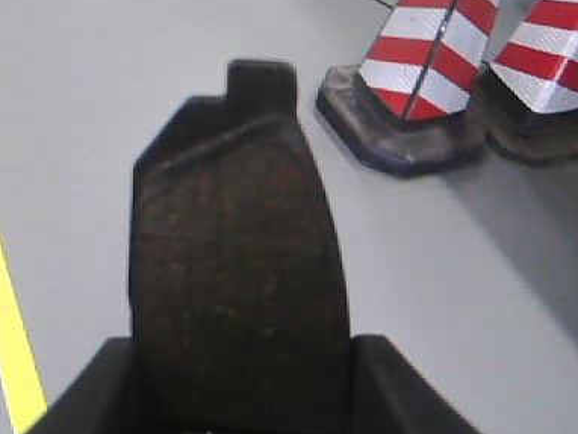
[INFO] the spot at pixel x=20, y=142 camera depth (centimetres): 153.9
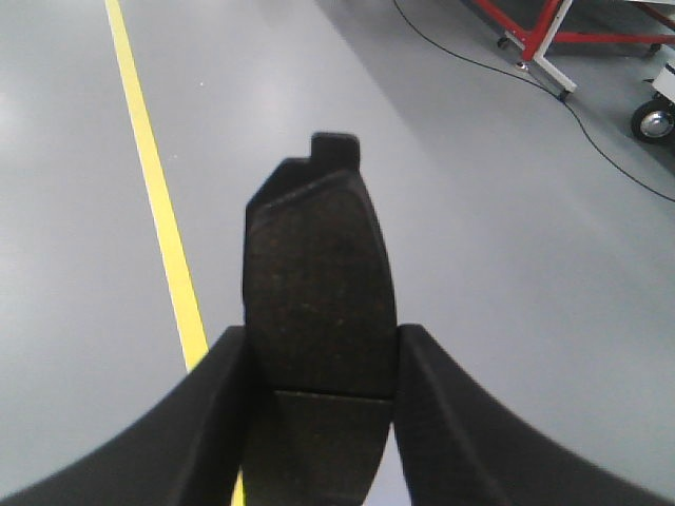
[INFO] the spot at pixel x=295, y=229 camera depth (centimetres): 11.4
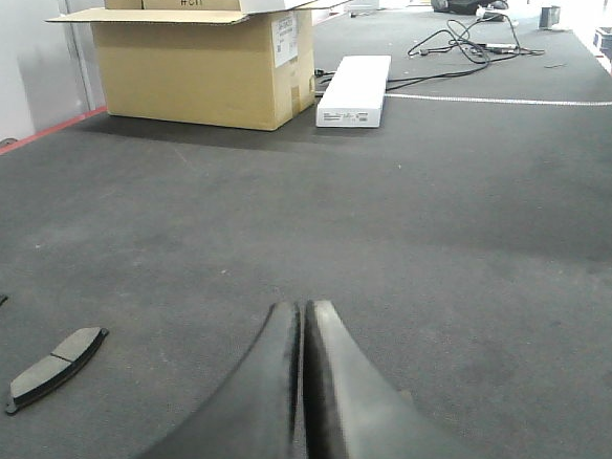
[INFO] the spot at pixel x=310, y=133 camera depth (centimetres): 111.5
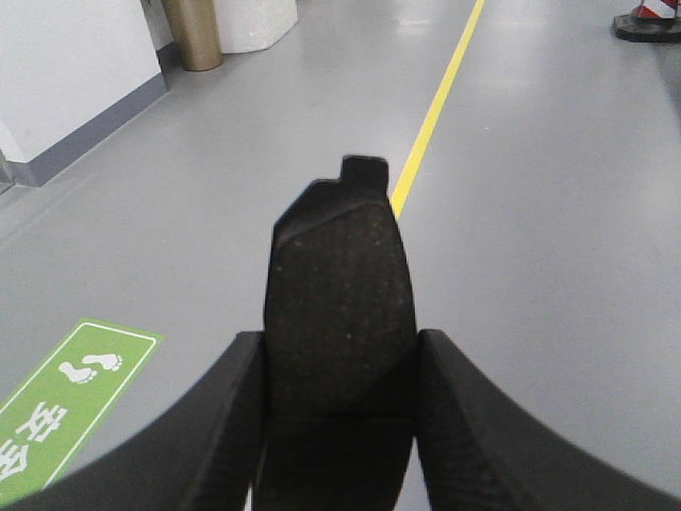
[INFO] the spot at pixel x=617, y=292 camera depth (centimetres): 148.2
